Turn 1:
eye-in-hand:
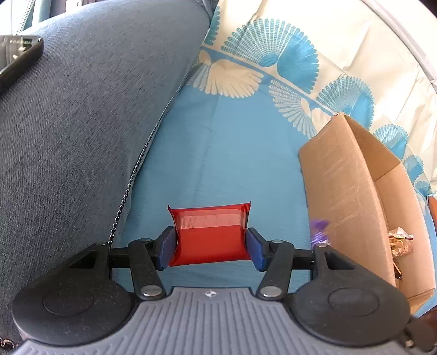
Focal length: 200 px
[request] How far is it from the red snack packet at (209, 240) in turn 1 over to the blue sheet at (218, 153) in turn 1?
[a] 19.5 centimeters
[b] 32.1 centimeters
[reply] a
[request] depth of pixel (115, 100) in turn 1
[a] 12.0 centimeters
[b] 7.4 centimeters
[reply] a
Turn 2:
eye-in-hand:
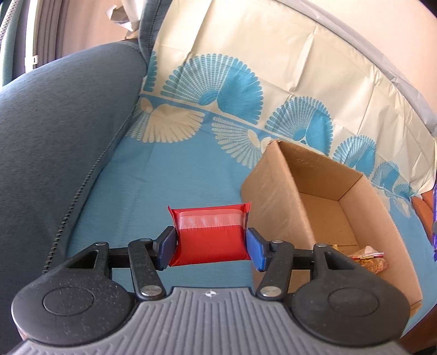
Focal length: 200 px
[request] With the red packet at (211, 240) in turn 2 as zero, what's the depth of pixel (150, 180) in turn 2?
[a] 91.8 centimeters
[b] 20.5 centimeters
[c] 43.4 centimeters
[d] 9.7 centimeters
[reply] b
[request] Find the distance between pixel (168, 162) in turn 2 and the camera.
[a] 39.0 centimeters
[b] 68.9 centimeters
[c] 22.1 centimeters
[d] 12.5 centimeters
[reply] a
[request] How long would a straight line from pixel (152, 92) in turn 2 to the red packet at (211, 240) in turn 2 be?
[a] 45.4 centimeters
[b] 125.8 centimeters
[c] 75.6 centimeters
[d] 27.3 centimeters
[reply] a
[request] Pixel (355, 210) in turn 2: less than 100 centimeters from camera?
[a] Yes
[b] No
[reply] a
